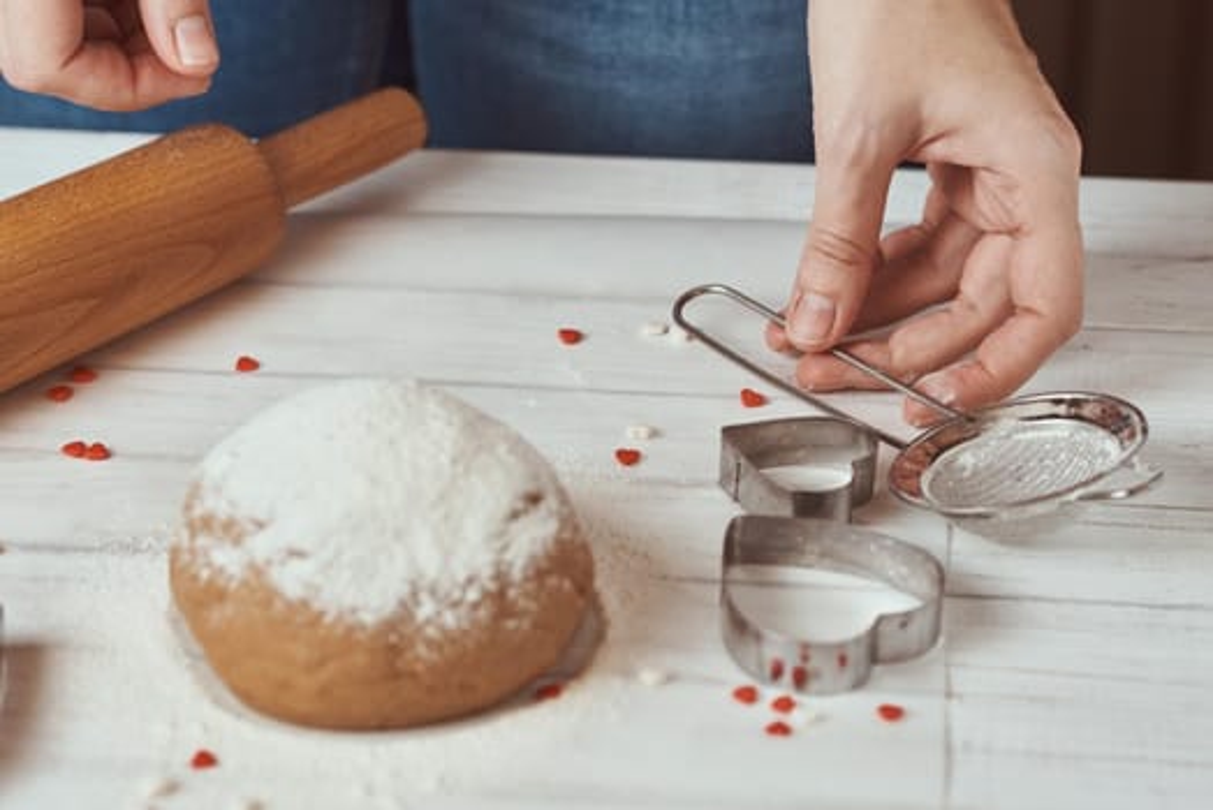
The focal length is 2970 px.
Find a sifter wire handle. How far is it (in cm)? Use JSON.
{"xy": [762, 371], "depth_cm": 98.7}
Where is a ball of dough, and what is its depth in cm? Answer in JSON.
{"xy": [378, 561], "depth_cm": 80.8}
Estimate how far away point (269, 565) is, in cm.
81.4
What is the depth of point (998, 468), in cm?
91.2
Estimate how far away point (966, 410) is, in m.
0.948
